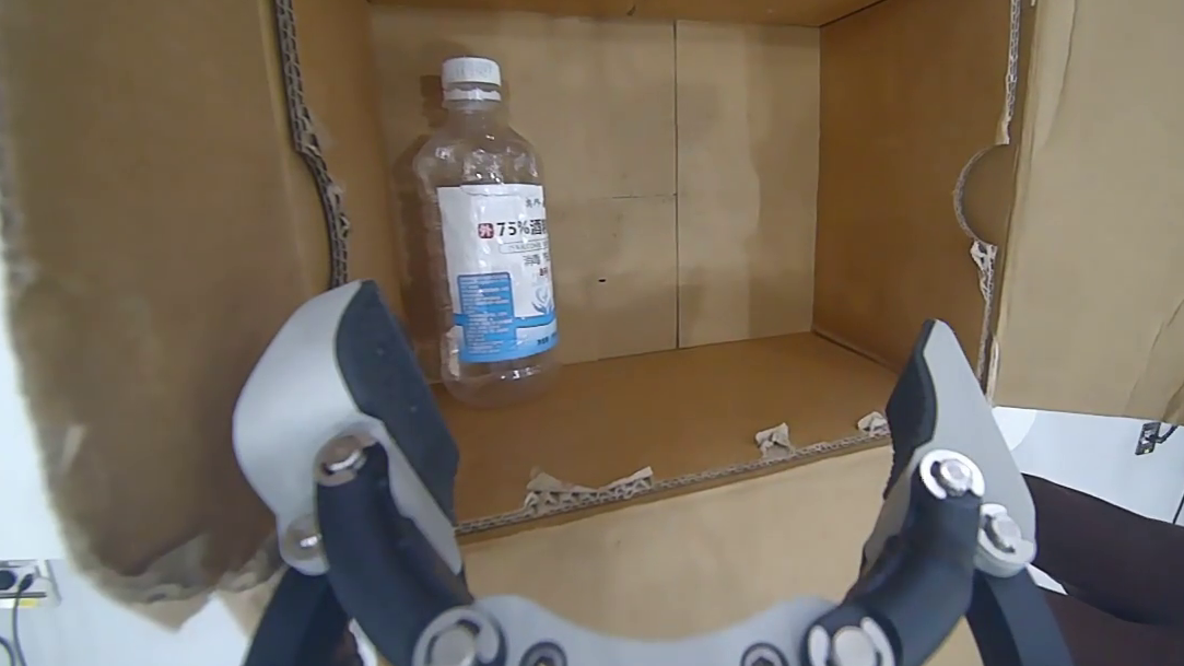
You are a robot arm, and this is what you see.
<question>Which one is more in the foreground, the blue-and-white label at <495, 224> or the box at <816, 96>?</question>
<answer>I'd say the blue-and-white label.</answer>
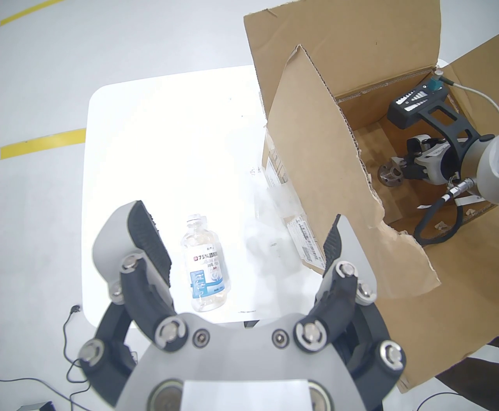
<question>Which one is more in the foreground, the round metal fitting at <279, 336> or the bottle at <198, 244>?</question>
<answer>I'd say the round metal fitting.</answer>
